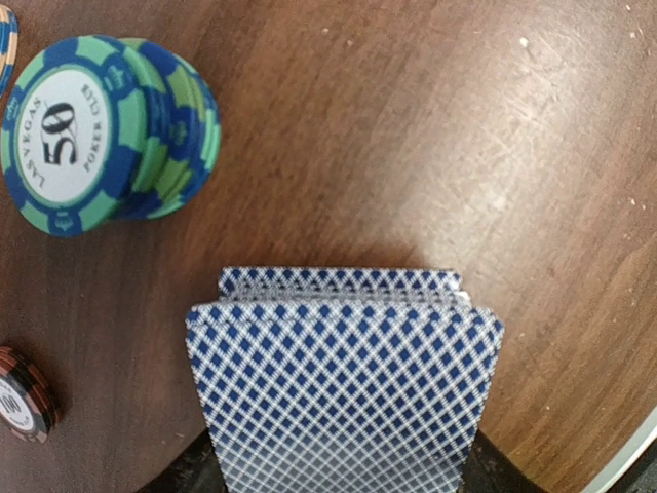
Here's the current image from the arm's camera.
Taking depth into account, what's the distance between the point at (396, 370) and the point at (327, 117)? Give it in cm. 5.6 cm
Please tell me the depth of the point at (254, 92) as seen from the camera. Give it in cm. 7.1 cm
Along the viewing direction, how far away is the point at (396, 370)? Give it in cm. 6.2 cm
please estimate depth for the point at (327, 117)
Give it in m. 0.074 m
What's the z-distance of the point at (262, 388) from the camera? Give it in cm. 6.4 cm
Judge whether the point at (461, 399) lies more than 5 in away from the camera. no
